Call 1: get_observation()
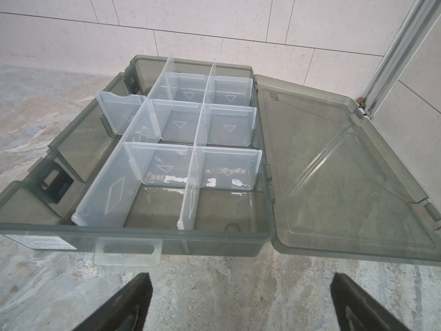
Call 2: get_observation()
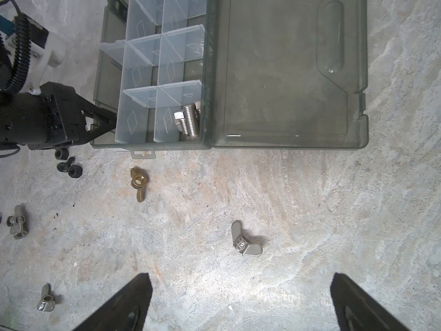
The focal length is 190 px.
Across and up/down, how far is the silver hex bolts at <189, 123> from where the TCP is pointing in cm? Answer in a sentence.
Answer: For a straight-on approach to the silver hex bolts at <189, 123>, shift the end effector 7.7 centimetres left and 2.6 centimetres up.
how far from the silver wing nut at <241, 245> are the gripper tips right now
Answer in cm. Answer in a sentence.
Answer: The separation between the fingertips and the silver wing nut at <241, 245> measures 15.7 centimetres.
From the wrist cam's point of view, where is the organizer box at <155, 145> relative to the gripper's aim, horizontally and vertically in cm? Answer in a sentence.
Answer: The gripper is lined up with the organizer box at <155, 145> once it moves 11.7 centimetres left and 0.6 centimetres up.
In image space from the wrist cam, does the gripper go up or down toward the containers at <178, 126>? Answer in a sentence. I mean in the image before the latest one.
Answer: The gripper, to aim squarely at the containers at <178, 126>, must move in the image up.
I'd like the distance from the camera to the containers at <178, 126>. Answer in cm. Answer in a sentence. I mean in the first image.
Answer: As far as I can tell, the containers at <178, 126> are 24.0 centimetres from the camera.
